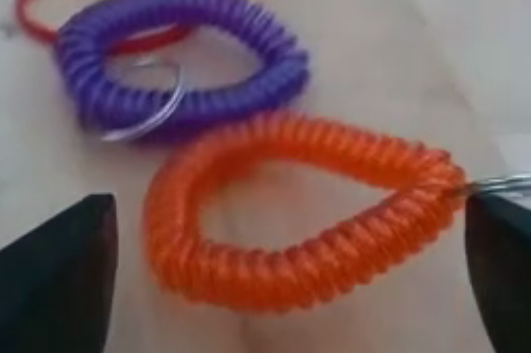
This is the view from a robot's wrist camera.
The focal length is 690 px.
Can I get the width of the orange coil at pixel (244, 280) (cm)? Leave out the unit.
5

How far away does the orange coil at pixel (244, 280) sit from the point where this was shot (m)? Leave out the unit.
0.11

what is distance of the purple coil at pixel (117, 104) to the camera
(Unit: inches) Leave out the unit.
6

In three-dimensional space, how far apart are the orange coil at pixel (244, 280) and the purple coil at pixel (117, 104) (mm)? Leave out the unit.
50

